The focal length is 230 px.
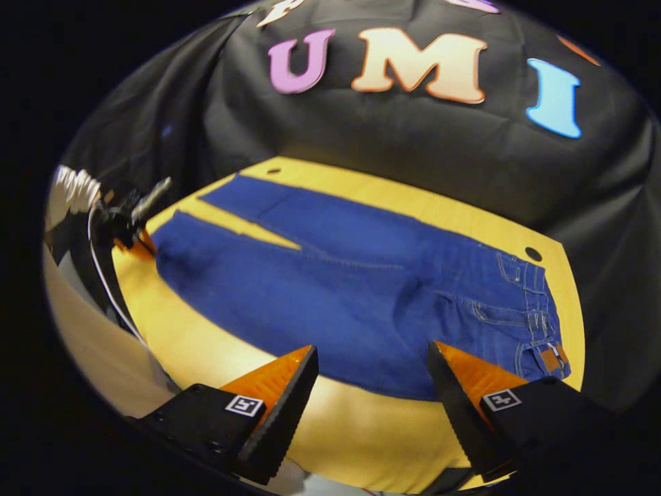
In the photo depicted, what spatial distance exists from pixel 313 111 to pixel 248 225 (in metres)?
0.471

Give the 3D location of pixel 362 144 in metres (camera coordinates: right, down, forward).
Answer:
(0.084, -0.362, 0.608)

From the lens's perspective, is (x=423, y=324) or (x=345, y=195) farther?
(x=345, y=195)

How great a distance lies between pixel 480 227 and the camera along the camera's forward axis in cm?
44.9

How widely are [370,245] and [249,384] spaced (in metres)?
0.345

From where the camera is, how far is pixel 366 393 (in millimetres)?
210

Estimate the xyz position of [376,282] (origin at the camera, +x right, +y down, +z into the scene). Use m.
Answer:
(0.069, 0.060, 0.327)

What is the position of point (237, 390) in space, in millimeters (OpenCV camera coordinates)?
(-51, 78, 82)

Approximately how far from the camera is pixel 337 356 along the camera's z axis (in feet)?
0.812

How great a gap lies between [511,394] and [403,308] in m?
0.241

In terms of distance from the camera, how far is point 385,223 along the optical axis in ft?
1.494

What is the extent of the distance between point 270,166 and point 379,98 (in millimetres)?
489

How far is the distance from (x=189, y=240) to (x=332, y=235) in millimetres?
340

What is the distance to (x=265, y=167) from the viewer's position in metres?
0.782

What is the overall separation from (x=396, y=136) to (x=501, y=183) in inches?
13.23

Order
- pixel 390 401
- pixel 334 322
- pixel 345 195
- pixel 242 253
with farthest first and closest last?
1. pixel 345 195
2. pixel 242 253
3. pixel 334 322
4. pixel 390 401

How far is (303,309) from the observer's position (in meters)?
0.305

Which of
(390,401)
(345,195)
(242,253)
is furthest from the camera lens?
(345,195)

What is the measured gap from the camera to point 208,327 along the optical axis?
28.9cm

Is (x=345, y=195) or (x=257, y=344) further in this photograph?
(x=345, y=195)

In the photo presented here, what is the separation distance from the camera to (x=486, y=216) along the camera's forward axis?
0.493 m

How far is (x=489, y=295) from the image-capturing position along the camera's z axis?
0.930 ft

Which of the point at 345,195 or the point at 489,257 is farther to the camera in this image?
the point at 345,195
